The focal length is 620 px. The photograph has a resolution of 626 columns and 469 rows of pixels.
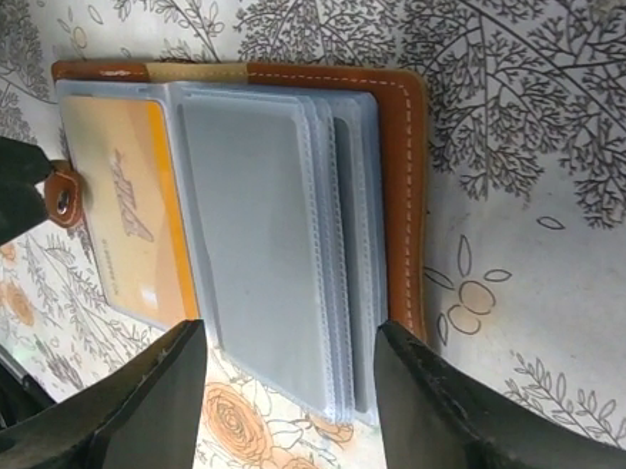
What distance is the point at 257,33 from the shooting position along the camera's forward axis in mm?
167

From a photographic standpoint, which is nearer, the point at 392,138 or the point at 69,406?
the point at 69,406

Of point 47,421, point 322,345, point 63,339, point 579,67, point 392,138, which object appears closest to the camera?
point 47,421

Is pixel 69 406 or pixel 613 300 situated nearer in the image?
pixel 69 406

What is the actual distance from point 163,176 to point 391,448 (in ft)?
0.385

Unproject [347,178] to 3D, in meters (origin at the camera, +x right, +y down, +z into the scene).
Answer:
(0.008, -0.013, 0.148)

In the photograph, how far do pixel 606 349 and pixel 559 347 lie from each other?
10 mm

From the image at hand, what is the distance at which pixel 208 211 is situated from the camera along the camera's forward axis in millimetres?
182

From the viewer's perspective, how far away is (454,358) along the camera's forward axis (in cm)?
16.6

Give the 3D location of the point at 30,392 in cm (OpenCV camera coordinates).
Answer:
(-18.6, 10.4, 39.5)

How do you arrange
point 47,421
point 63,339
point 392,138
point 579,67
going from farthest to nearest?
point 63,339
point 392,138
point 579,67
point 47,421

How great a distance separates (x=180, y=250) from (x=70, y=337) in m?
0.151

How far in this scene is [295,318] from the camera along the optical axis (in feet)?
0.569

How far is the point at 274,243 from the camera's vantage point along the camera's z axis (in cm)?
16.8

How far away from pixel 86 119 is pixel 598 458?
194 millimetres

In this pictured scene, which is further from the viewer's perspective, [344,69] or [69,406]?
[344,69]

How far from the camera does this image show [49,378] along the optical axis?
1.204ft

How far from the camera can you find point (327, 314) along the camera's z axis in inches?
6.50

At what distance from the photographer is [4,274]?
0.347 meters

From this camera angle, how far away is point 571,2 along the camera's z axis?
0.118m

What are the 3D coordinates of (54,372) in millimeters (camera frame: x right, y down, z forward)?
(-153, 82, 356)

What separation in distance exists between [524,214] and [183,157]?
0.097 meters
